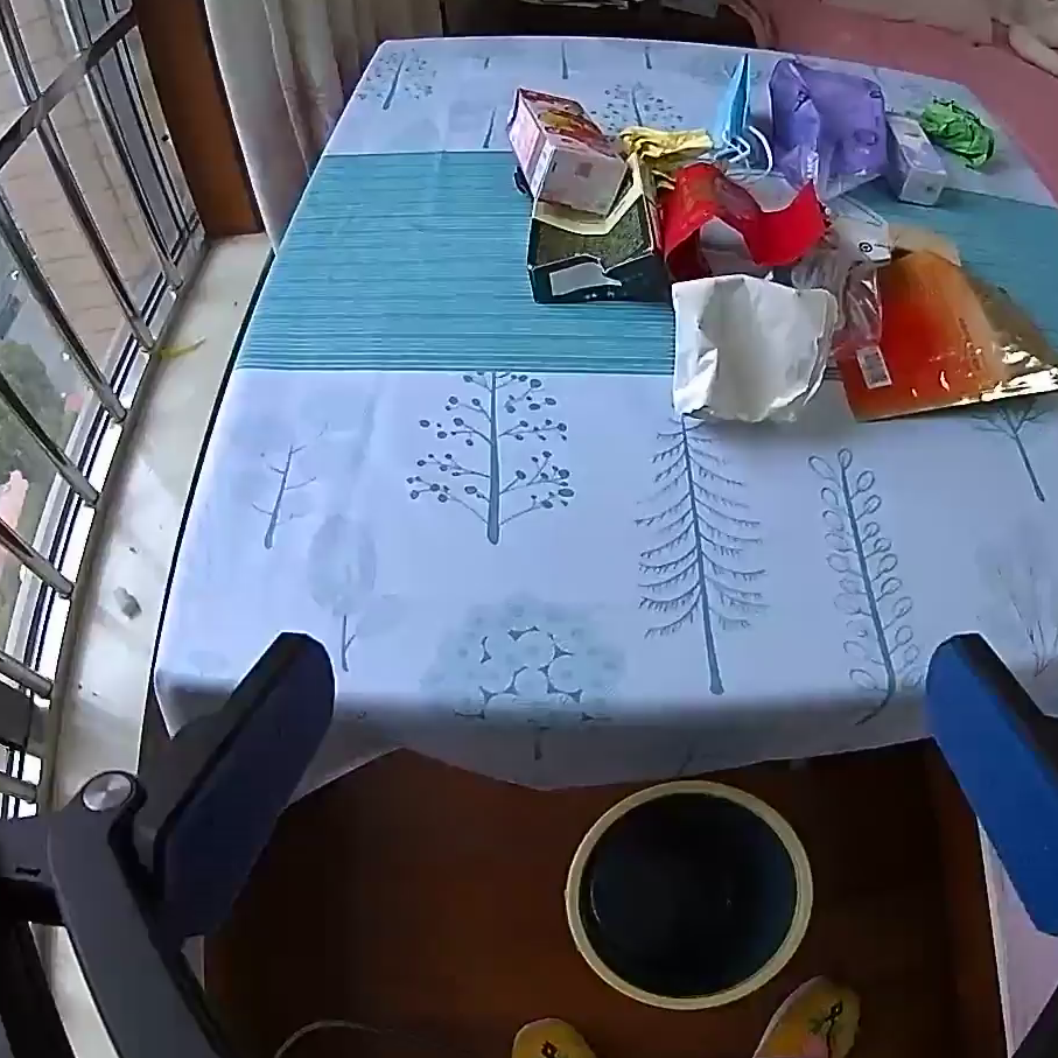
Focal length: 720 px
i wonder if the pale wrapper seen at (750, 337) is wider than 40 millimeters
yes
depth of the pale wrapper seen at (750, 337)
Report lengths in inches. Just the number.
14.1
